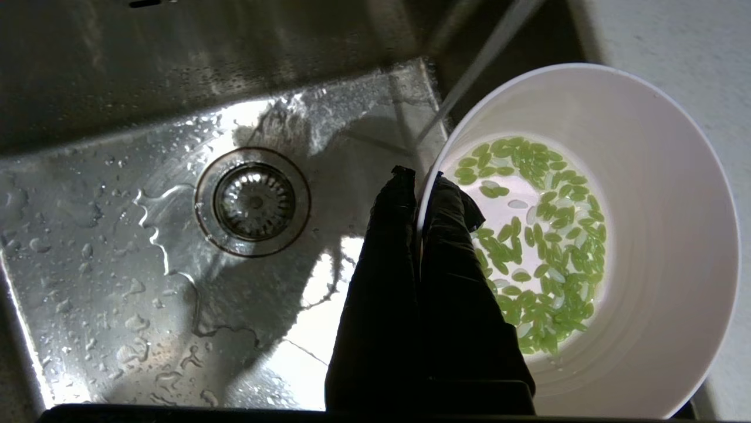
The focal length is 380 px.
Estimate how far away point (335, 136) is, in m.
0.420
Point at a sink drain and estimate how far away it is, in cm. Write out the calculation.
Pixel: (251, 192)
Edge pixels: (195, 202), (310, 202)
Size in the image = 310 - 195 = 115 px
Actual size ≈ 11.7 cm
Distance from the camera = focal length × actual size / size in the image = 380 × 11.7 / 115 = 38.7 cm
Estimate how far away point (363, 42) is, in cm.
36.3
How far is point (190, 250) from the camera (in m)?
0.390
